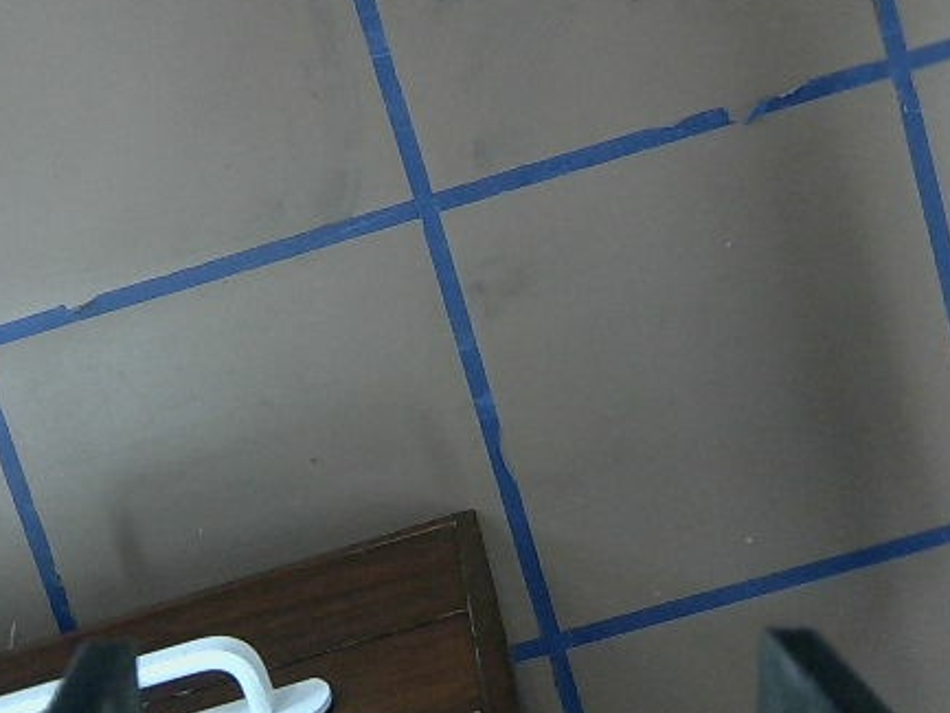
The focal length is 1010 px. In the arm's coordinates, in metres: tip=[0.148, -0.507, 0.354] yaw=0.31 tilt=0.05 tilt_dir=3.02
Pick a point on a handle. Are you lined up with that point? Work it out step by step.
Handle: pixel (270, 711)
Where the gripper would land: (423, 345)
Error right in the picture ~ -0.058 m
Error up in the picture ~ -0.111 m
Picture right, in the arm's axes = (cos(yaw), sin(yaw)) = (cos(0.31), sin(0.31)) = (0.952, 0.305)
Picture up, in the arm's axes = (-sin(yaw), cos(yaw)) = (-0.305, 0.952)
Move = error right * picture right + error up * picture up = -0.058 * (0.952, 0.305) + (-0.111) * (-0.305, 0.952) = (-0.021, -0.123) m
Target = tip + move = (0.148, -0.507) + (-0.021, -0.123) = (0.127, -0.630) m
Length of the move = sqrt((-0.021)**2 + (-0.123)**2) = 0.125 m
Lined up (within 0.02 m)? 0.125 >= 0.02, so no
